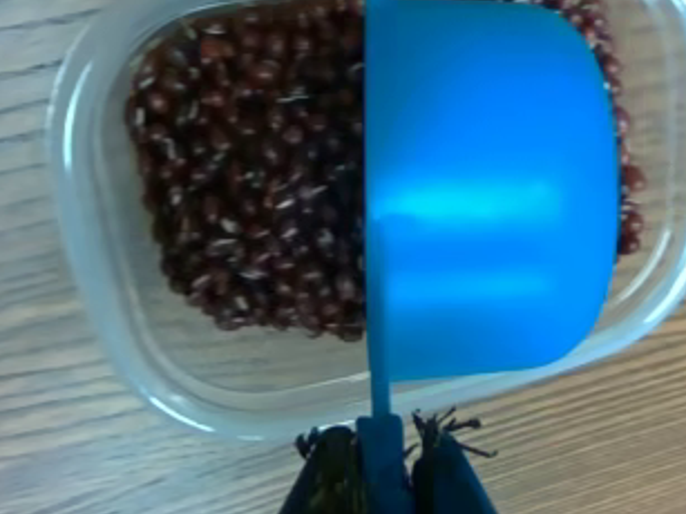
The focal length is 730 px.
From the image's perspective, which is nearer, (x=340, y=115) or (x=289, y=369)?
(x=340, y=115)

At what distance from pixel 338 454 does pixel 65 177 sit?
0.326ft

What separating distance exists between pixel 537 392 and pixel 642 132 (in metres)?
0.128

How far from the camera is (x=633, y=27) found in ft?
0.589

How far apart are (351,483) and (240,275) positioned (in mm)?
124

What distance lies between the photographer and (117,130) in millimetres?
197

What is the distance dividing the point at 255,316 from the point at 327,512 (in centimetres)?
13.7

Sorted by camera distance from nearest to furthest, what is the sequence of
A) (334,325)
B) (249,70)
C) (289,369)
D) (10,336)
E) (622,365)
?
1. (249,70)
2. (334,325)
3. (10,336)
4. (289,369)
5. (622,365)

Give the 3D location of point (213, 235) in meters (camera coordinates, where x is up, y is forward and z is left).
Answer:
(0.006, 0.191, 0.033)

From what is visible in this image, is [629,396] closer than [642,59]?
No

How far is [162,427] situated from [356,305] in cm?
10.0

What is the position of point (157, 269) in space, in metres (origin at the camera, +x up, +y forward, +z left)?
(-0.003, 0.237, 0.058)

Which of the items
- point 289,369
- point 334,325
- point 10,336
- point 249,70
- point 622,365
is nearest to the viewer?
point 249,70

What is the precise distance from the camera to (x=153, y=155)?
0.186m

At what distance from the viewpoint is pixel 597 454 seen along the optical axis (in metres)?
0.305

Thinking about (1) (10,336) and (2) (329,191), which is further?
(1) (10,336)

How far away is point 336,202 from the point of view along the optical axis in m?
0.190

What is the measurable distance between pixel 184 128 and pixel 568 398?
0.192 metres

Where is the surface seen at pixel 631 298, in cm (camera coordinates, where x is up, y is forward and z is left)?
(-1.2, 19.7, -8.1)

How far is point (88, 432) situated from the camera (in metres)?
0.256

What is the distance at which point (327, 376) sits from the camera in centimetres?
26.5

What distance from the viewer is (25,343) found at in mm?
240

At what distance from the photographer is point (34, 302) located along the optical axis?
0.236 m
